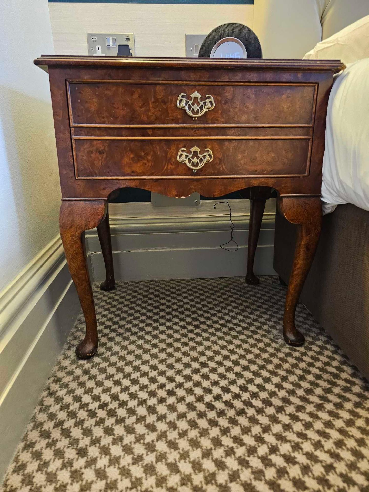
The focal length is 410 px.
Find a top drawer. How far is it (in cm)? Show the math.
Location: (192, 104)
Endpoints: (70, 102), (314, 104)
Size in the image = sqrt((314 - 70)^2 + (104 - 102)^2) = 244 px
True size ≈ 43.3 cm
Depth = focal length * true size / size in the image = 410 * 43.3 / 244 = 72.8 cm
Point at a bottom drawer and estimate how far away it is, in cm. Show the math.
Location: (191, 156)
Endpoints: (74, 158), (309, 156)
Size in the image = sqrt((309 - 74)^2 + (158 - 156)^2) = 235 px
True size ≈ 42.9 cm
Depth = focal length * true size / size in the image = 410 * 42.9 / 235 = 74.8 cm
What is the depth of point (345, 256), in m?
0.790
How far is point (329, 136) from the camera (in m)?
0.743
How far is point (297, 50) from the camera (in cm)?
106.9
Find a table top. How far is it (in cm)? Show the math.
Location: (186, 62)
Endpoints: (34, 62), (344, 67)
Size in the image = sqrt((344 - 34)^2 + (67 - 62)^2) = 310 px
True size ≈ 53.1 cm
Depth = focal length * true size / size in the image = 410 * 53.1 / 310 = 70.2 cm
